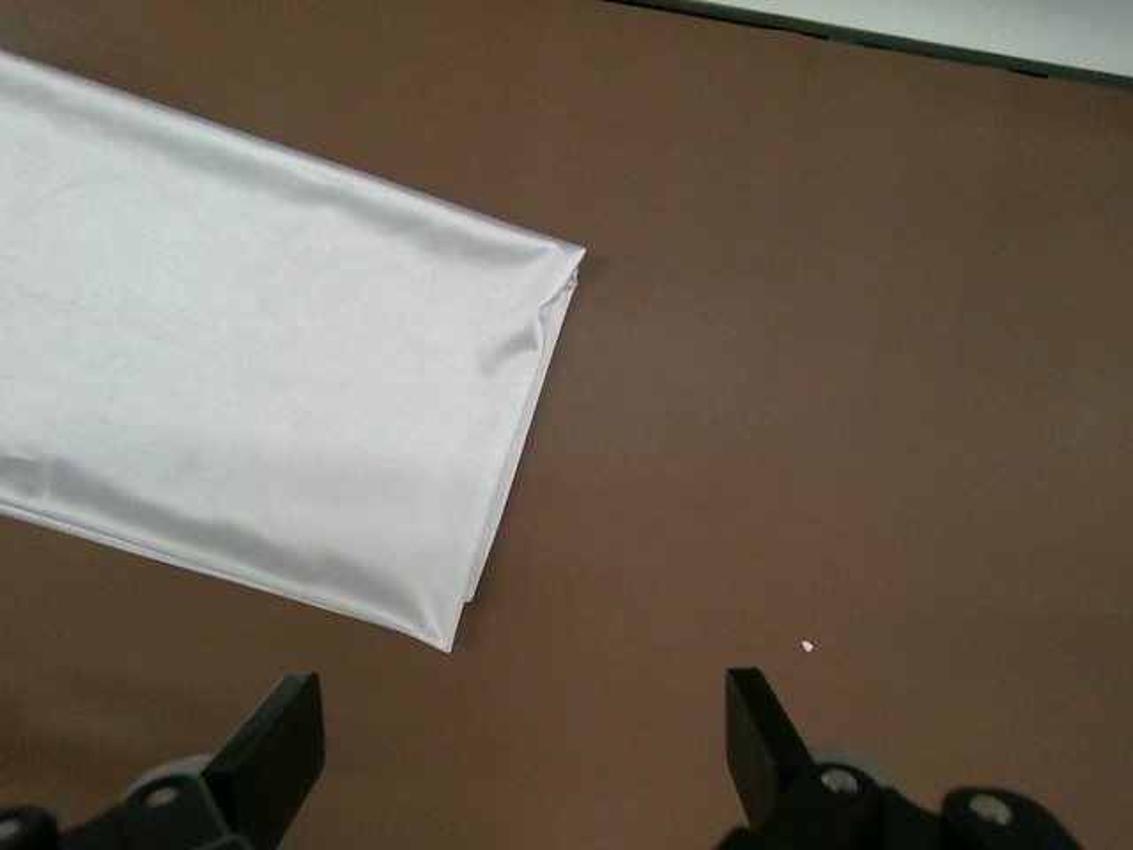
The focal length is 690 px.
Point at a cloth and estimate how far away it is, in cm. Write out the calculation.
Location: (273, 355)
Edge pixels: (161, 560), (293, 150)
Apparent size = sqrt((293 - 161)^2 + (560 - 150)^2) = 431 px
Physical size: about 34.7 cm
Depth = focal length * physical size / apparent size = 690 * 34.7 / 431 = 55.6 cm
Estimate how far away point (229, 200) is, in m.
0.550
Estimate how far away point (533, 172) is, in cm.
56.9
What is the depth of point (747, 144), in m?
0.579
